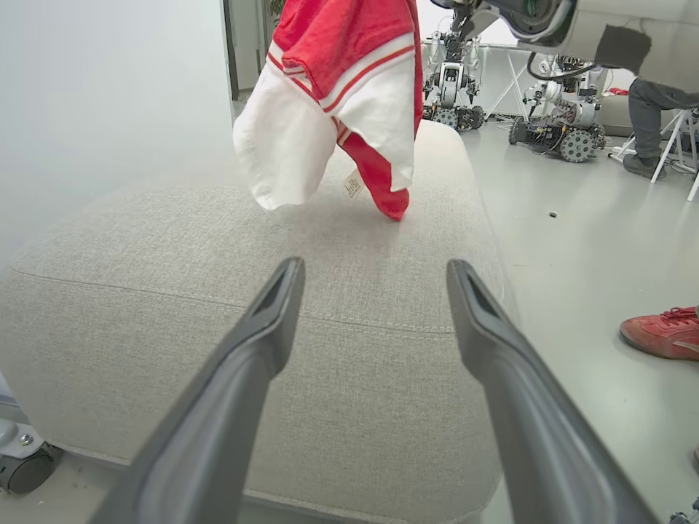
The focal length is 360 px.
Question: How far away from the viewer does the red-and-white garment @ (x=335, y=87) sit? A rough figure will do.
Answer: 0.25 m

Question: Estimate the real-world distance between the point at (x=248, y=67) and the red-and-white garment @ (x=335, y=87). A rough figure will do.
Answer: 4.48 m

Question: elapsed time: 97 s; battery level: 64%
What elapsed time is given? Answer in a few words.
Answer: 97 seconds

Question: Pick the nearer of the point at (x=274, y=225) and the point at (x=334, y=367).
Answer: the point at (x=334, y=367)

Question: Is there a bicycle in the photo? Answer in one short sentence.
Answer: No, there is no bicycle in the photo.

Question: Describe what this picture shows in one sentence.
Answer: Two gray gripper fingers point toward a light gray upholstered surface, above which a red-and-white garment hangs, with wheeled robots in the background.

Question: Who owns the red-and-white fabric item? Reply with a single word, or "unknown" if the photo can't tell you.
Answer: Unknown

